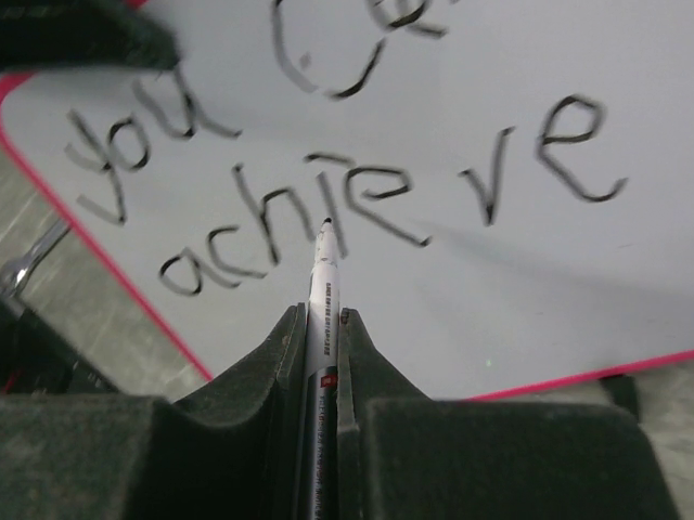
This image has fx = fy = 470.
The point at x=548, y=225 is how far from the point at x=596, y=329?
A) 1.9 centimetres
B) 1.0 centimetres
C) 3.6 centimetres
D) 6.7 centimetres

D

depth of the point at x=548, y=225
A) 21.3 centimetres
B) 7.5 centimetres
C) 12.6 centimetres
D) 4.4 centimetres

A

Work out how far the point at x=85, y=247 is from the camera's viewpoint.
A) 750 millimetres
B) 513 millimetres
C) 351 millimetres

B

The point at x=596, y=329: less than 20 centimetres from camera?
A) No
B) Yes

A

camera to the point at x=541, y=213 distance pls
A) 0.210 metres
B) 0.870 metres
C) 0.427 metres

A

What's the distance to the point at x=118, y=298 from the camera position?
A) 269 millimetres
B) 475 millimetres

B

